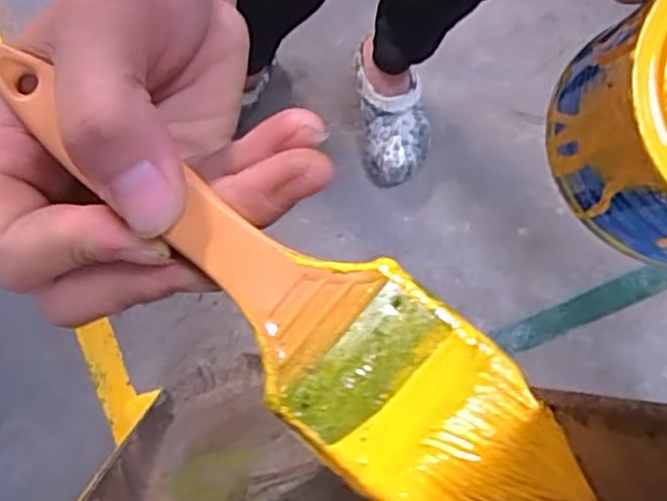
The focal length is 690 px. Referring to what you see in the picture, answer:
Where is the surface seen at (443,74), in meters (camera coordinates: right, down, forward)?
(0.186, -0.319, 1.312)

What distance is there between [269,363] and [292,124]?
0.06m

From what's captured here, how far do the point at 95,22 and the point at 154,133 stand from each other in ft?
0.10

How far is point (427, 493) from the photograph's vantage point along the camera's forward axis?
0.554 ft

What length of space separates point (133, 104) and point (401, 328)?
8.2 centimetres

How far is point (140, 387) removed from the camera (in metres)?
1.13

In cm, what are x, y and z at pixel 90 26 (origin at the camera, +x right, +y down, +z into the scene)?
(-5.8, -5.4, 15.6)

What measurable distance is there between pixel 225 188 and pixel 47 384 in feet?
3.47

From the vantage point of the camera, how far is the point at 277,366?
0.17 metres

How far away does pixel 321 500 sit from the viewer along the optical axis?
284 mm

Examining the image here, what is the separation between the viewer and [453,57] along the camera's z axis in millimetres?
1332

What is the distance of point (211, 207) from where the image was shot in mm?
171

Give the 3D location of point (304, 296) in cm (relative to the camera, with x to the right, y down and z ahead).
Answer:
(-0.8, 1.1, 17.1)

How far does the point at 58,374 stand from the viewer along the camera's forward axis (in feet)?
3.64

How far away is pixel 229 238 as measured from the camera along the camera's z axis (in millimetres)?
171

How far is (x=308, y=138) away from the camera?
174 mm

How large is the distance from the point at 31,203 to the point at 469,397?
0.12 m
